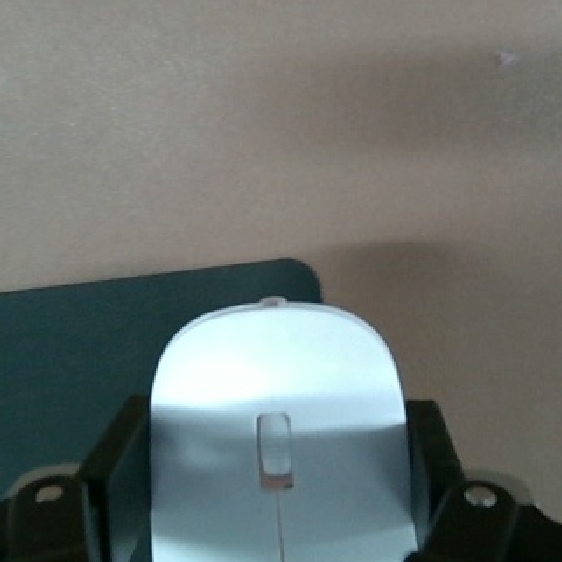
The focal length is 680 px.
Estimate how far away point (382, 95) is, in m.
0.214
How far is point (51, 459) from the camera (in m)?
0.228
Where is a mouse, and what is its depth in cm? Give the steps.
Location: (281, 471)
Opposite edges: (151, 454), (408, 454)
Apparent span = 408 - 151 = 257 px
Real span ≈ 5.2 cm
Depth = focal length · real span / apparent span = 680 · 5.2 / 257 = 13.8 cm
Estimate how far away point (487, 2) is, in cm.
21.0
